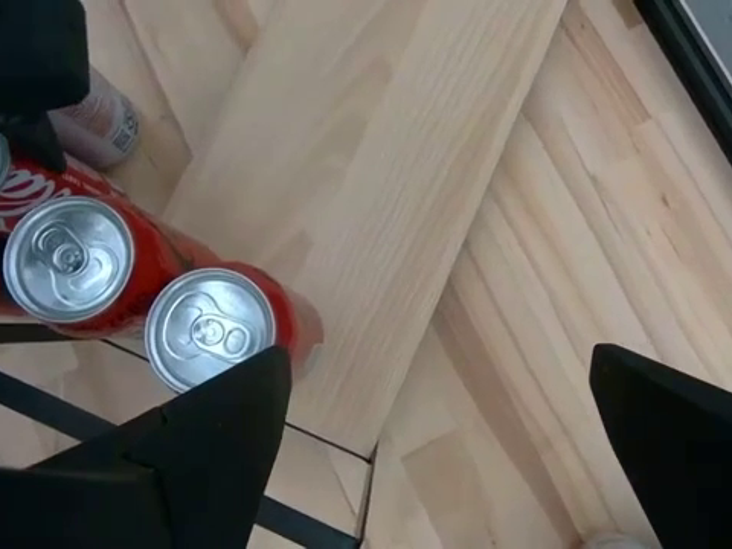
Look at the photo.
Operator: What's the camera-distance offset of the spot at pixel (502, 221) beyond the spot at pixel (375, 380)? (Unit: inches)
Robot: 2.2
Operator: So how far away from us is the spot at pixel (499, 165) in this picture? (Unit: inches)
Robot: 15.3
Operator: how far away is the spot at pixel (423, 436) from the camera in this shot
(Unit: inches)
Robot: 14.2
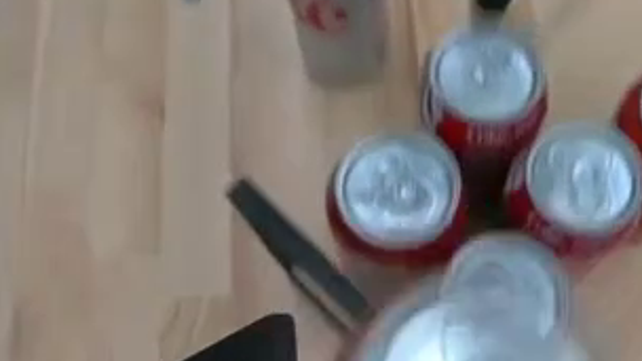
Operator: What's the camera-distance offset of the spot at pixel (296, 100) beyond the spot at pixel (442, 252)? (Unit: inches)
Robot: 8.2
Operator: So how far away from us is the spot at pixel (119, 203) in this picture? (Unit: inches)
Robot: 19.5
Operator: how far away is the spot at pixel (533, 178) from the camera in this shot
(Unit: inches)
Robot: 11.7
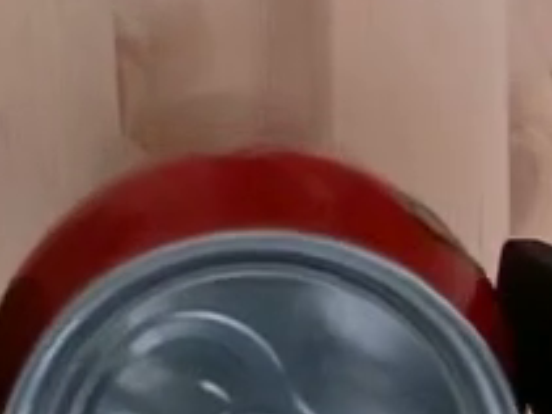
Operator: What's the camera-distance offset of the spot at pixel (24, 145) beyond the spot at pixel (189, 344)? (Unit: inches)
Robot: 4.5
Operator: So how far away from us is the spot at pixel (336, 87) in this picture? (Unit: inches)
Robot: 8.0
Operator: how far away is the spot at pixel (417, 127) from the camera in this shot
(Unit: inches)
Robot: 8.1
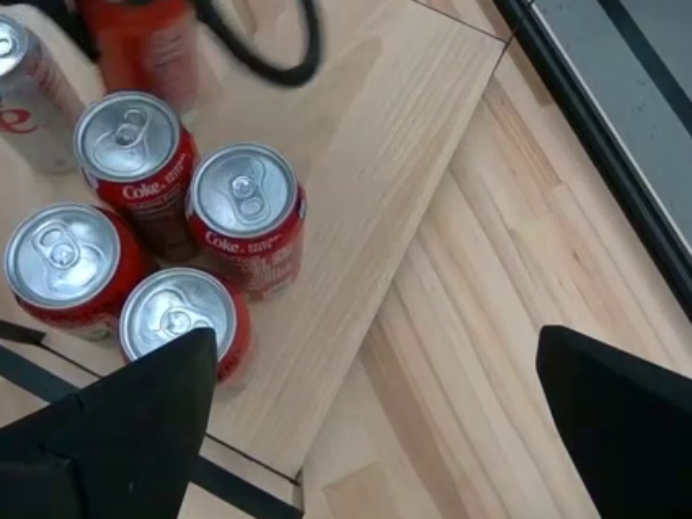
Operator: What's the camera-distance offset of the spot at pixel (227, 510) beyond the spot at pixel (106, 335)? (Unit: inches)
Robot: 3.5
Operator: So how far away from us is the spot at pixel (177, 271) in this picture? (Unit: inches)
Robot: 10.1
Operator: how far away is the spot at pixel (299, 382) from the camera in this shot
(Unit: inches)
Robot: 14.6
